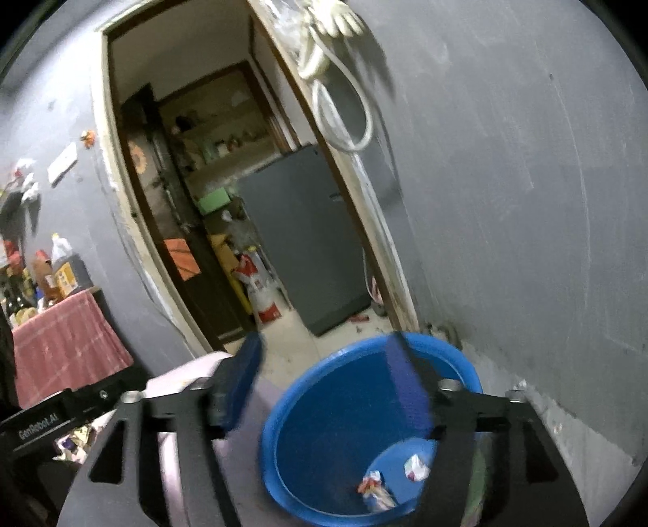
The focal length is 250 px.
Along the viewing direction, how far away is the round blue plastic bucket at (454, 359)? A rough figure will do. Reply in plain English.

In this image, the depth of the round blue plastic bucket at (454, 359) is roughly 24 centimeters.

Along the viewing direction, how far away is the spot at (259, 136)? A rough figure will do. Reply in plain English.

In this image, the depth of the spot at (259, 136) is roughly 179 centimeters.

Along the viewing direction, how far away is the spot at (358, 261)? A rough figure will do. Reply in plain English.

In this image, the depth of the spot at (358, 261) is roughly 120 centimeters.

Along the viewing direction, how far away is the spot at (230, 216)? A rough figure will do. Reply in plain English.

In this image, the depth of the spot at (230, 216) is roughly 161 centimeters.

